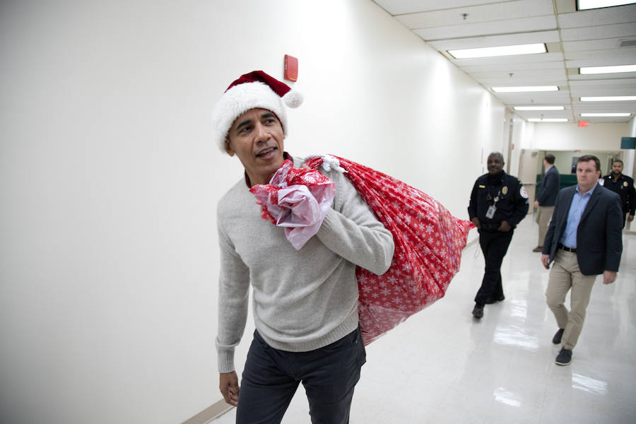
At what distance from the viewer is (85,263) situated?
1.66 meters

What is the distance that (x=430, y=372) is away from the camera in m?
2.85

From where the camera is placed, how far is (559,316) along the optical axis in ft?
10.5

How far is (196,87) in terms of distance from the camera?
2.04 meters

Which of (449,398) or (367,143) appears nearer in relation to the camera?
(449,398)

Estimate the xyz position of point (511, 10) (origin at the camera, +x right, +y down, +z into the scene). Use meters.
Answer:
(1.87, -1.94, 3.87)

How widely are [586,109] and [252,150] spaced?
11529 mm

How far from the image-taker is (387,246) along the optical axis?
1.12 metres

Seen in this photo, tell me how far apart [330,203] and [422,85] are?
445 cm

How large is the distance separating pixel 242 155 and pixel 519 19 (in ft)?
13.5

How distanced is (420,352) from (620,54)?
16.1 ft

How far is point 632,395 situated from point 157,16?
3531 mm

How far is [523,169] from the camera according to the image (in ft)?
41.2

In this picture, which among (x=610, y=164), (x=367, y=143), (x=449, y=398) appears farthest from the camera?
(x=610, y=164)

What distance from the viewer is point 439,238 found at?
1.31m

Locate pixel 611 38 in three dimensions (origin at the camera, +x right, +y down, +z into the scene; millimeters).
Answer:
(3350, -1979, 4578)

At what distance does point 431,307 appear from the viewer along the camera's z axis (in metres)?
4.12

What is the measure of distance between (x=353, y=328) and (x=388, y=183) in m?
0.48

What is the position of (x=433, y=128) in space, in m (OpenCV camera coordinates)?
(1.58, -1.14, 5.50)

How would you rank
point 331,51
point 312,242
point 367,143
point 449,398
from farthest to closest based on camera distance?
point 367,143 → point 331,51 → point 449,398 → point 312,242

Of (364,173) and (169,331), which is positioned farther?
(169,331)

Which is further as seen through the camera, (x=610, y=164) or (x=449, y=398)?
(x=610, y=164)

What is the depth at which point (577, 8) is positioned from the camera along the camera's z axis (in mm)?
3684
